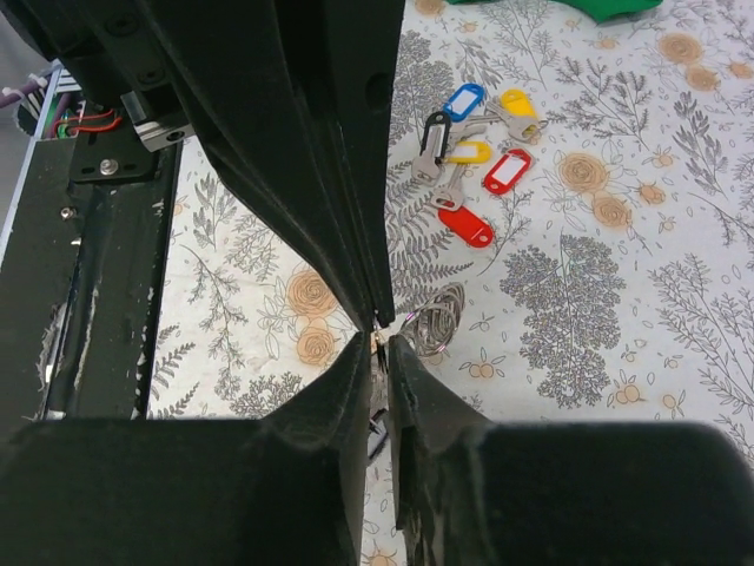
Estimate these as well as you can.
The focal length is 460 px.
(1) Suppose the image is mirrored so that its top and bottom trade places. Is the cloth at 610,305 then on the left or right side?
Solution: right
(2) Could the gripper sweep through the whole right half of the photo and hit the part of the cloth at 610,305?
Solution: yes
(3) Should someone push the red tag at 464,223 rightward, as the camera sees it, to bring it within the gripper's reach?
Solution: no
